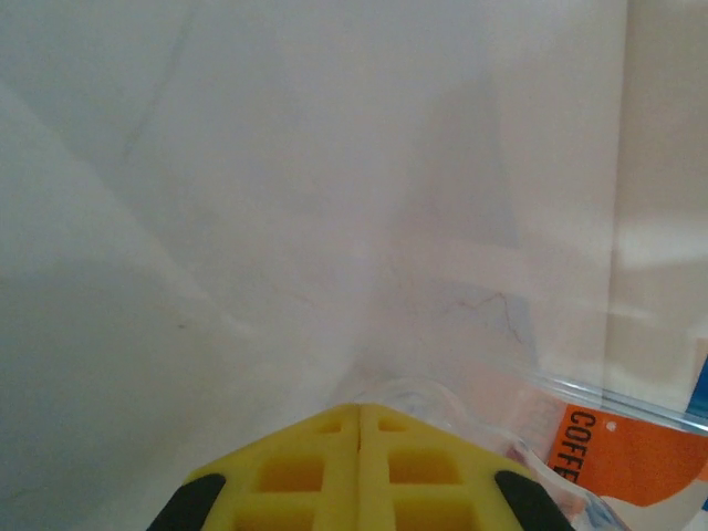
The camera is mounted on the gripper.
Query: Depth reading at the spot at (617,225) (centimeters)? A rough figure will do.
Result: about 54 centimeters
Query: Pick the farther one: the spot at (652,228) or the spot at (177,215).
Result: the spot at (652,228)
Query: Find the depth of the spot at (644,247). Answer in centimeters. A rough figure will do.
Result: about 54 centimeters
